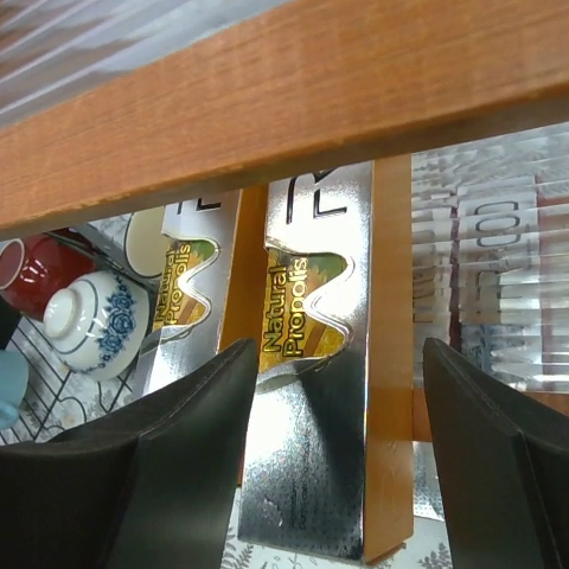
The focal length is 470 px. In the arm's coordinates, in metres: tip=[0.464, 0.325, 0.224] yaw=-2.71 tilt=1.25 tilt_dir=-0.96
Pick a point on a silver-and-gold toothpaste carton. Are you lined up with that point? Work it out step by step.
Silver-and-gold toothpaste carton: at (327, 480)
Going straight down, the gripper lands at: (343, 351)
Error right in the picture ≈ -0.006 m
Error up in the picture ≈ -0.040 m
Picture right, in the arm's axes = (cos(yaw), sin(yaw)) = (cos(-2.71), sin(-2.71)) = (-0.908, -0.418)
Picture up, in the arm's axes = (-sin(yaw), cos(yaw)) = (0.418, -0.908)
Move = error right · picture right + error up · picture up = -0.006 · (-0.908, -0.418) + (-0.040) · (0.418, -0.908) = (-0.011, 0.039) m
New position = tip + move = (0.464, 0.325) + (-0.011, 0.039) = (0.453, 0.364) m
Length of the move = √((-0.011)² + 0.039²) = 0.041 m
Lined up (within 0.02 m)? 0.041 ≥ 0.02, so no
